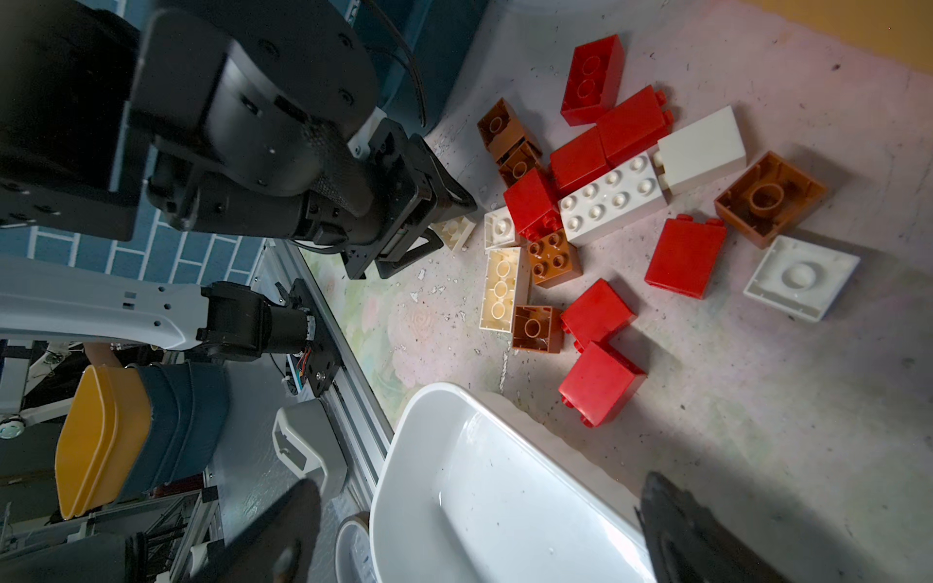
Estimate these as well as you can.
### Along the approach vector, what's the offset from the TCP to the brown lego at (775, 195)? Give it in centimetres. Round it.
approx. 11 cm

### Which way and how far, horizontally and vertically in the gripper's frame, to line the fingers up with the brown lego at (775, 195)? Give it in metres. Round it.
0.16 m right and 0.06 m up

